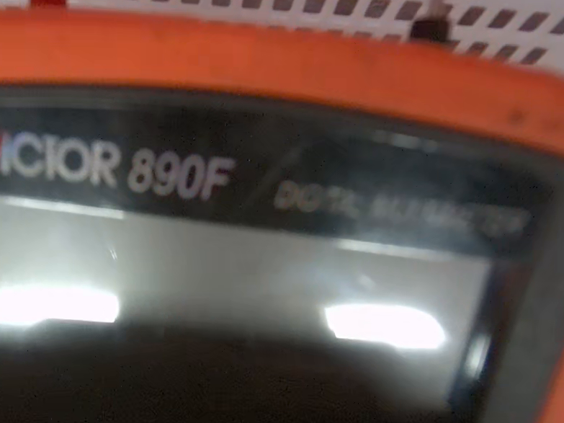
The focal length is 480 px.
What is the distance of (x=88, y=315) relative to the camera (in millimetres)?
50

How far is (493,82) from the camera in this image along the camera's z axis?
0.173 feet

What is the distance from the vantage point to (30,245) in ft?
0.154

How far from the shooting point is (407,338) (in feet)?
0.183

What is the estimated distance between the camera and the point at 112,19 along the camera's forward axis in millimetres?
46

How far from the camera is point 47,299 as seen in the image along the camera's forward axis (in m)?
0.048

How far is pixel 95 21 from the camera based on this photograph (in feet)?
0.148

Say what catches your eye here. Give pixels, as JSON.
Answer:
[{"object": "orange-cased black-faced multimeter", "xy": [219, 297]}]

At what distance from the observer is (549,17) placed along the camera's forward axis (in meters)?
0.196
